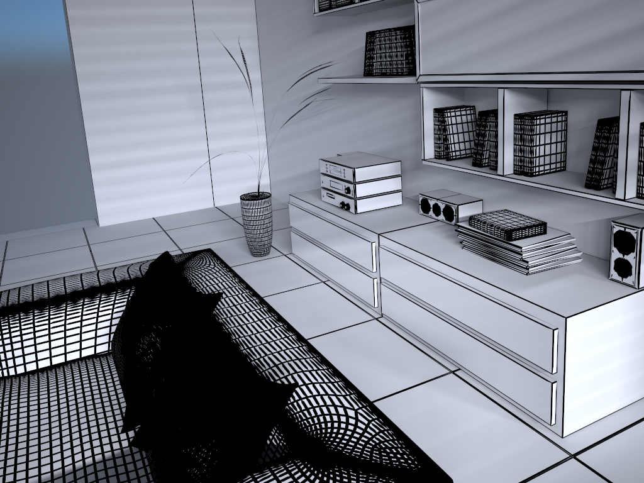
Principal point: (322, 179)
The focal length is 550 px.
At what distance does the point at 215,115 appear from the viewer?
5.32m

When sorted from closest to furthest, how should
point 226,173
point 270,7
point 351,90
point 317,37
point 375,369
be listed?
point 375,369 → point 351,90 → point 317,37 → point 270,7 → point 226,173

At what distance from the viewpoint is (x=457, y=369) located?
93.4 inches

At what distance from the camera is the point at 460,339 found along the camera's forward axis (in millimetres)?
2305

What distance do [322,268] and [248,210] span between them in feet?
2.36

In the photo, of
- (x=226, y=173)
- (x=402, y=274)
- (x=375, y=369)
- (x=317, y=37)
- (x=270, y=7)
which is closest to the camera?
(x=375, y=369)

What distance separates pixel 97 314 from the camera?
2.07 metres

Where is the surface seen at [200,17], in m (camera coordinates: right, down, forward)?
(-1.12, -1.49, 5.11)

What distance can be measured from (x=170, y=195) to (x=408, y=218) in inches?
114

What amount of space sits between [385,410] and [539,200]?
1.18 m

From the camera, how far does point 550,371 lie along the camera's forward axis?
1885 millimetres

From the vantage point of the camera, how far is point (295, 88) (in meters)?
4.78

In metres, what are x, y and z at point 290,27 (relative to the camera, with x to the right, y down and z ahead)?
(-0.26, -1.29, 4.69)

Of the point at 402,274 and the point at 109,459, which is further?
the point at 402,274

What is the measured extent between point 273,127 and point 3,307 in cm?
361

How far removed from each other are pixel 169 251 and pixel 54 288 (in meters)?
2.11

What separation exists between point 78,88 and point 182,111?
0.90 m

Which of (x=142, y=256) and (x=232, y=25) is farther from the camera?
(x=232, y=25)

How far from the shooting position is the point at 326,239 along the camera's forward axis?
131 inches

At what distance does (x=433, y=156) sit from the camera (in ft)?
9.36

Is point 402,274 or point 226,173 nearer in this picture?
point 402,274

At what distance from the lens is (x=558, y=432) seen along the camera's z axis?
6.32 feet

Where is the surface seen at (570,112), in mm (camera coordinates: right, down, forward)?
(1041, -284, 2326)
